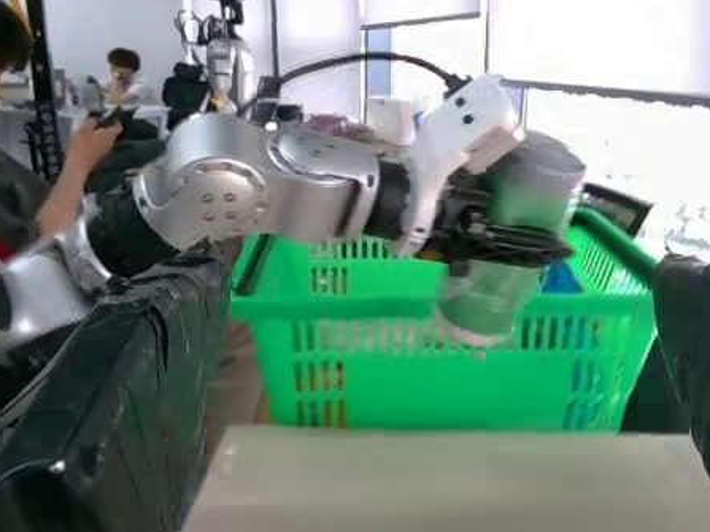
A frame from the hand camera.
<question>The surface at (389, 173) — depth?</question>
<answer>34.4 centimetres</answer>
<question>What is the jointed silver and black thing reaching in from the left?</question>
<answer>A robot arm</answer>
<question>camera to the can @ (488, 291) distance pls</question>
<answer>37.8 centimetres</answer>
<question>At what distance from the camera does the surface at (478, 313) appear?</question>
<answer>39.4 centimetres</answer>
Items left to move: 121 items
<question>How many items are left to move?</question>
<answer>There are 121 items left to move.</answer>
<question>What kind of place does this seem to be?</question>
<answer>It looks like an indoor lab or office workspace with large windows.</answer>
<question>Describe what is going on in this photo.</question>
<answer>A silver and black robot arm holds a blurry, pale cylindrical container in front of a bright green plastic basket. A pale surface is in the foreground, and dark plastic-like material covers something on the left. Behind, there are people, another robot arm and bright windows with blinds.</answer>
